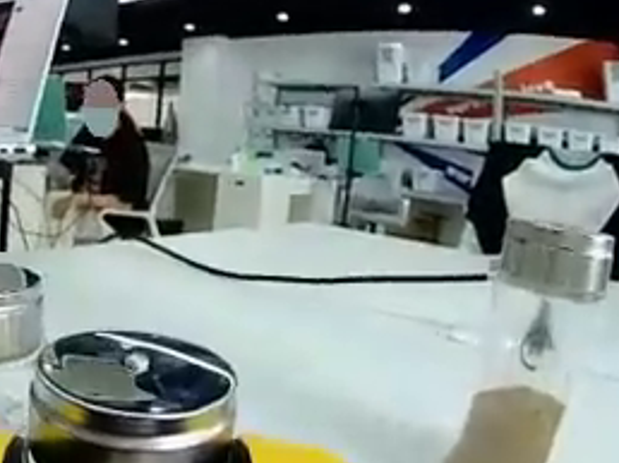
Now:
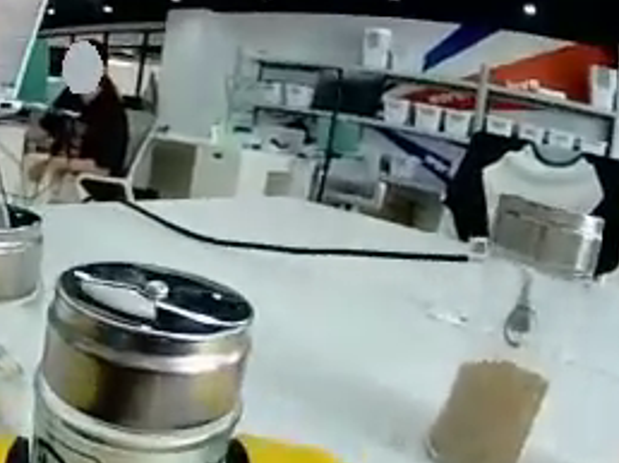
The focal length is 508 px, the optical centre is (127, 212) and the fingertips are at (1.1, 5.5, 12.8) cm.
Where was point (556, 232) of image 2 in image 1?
[565, 256]
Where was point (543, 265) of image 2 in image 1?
[553, 289]
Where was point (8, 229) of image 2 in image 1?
[9, 291]
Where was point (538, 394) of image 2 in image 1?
[555, 417]
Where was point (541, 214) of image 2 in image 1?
[549, 239]
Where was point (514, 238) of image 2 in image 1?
[523, 265]
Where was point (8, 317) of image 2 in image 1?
[13, 376]
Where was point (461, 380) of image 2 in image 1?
[477, 408]
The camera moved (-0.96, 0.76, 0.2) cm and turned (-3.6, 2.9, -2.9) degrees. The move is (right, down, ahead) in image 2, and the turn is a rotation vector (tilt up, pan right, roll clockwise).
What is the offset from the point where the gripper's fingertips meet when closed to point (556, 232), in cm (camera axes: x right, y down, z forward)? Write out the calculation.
Match in image 1: (565, 256)
Lens distortion: large, but it has little effect on this depth
Without the rotation = (565, 256) rotated by (3.6, -2.9, 2.9) degrees = (518, 243)
Disparity in x = 518 - 556 = -38 px
Pixels from centre = 518 - 127 = 391 px
Depth = (focal length * move right - pixels from centre * move ahead) / disparity = (508 * (-0.96) - 391 * 0.2) / (-38) = (-487.68 - 78.2) / (-38) = -565.88 / (-38) = 14.9 cm
Right of the camera: about 17.3 cm
Down from the camera: about 0.8 cm
From the fingertips = (right, down, depth) - fingertips = (17.3, 0.8, 14.9) - (1.1, 5.5, 12.8) = (16.2, -4.7, 2.1) cm
Would closing now pinch that exact spot? no
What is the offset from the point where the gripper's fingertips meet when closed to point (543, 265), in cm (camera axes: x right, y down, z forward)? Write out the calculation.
Match in image 1: (553, 289)
Lens distortion: large, but it has little effect on this depth
Without the rotation = (553, 289) rotated by (3.6, -2.9, 2.9) degrees = (504, 274)
Disparity in x = 504 - 543 = -39 px
Pixels from centre = 504 - 127 = 377 px
Depth = (focal length * move right - pixels from centre * move ahead) / disparity = (508 * (-0.96) - 377 * 0.2) / (-39) = (-487.68 - 75.4) / (-39) = -563.08 / (-39) = 14.4 cm
Right of the camera: about 15.9 cm
Down from the camera: about 2.0 cm
From the fingertips = (right, down, depth) - fingertips = (15.9, 2.0, 14.4) - (1.1, 5.5, 12.8) = (14.8, -3.5, 1.6) cm
Would closing now pinch that exact spot? no
